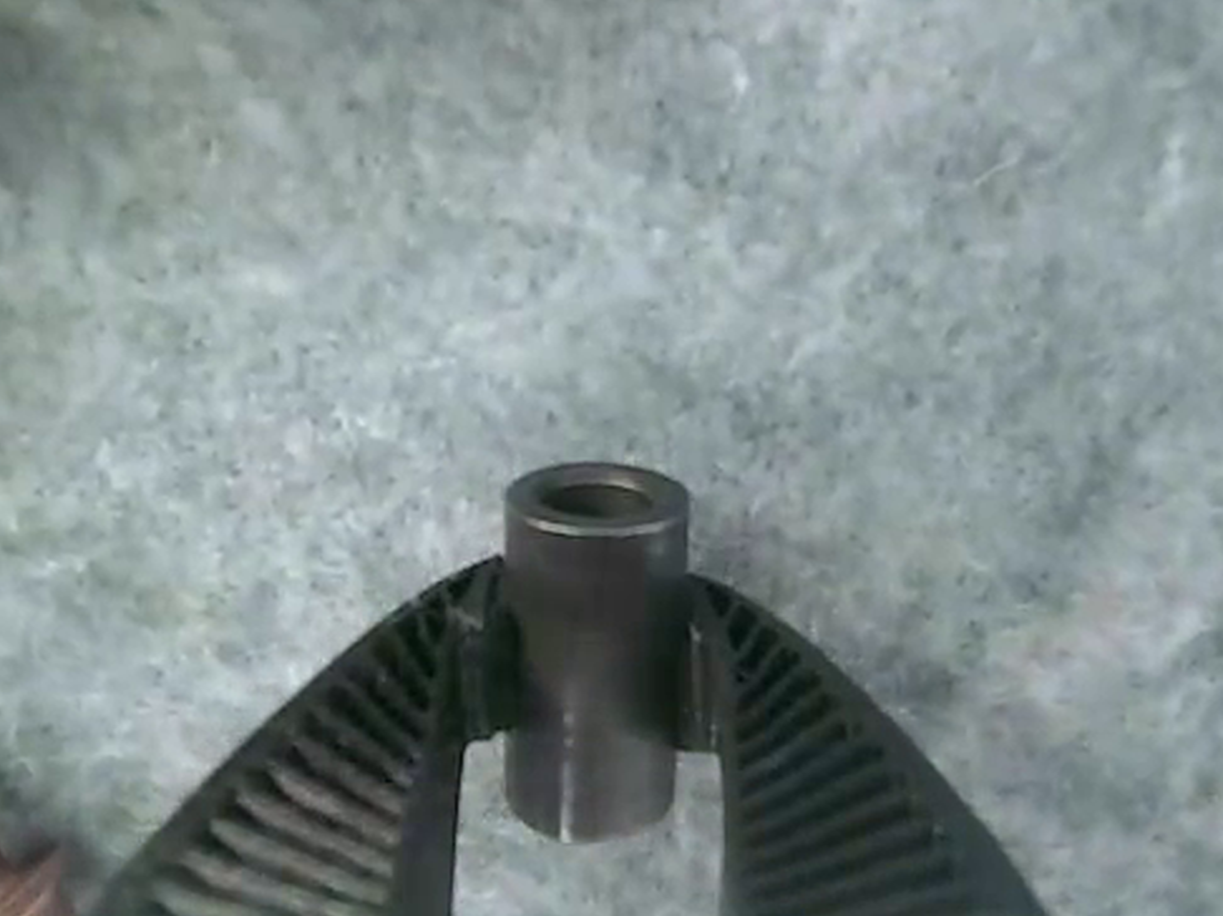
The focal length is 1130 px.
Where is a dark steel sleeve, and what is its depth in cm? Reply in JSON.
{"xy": [597, 532], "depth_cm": 10.9}
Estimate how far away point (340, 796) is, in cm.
9.1
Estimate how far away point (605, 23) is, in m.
0.121
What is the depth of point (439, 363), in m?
0.127
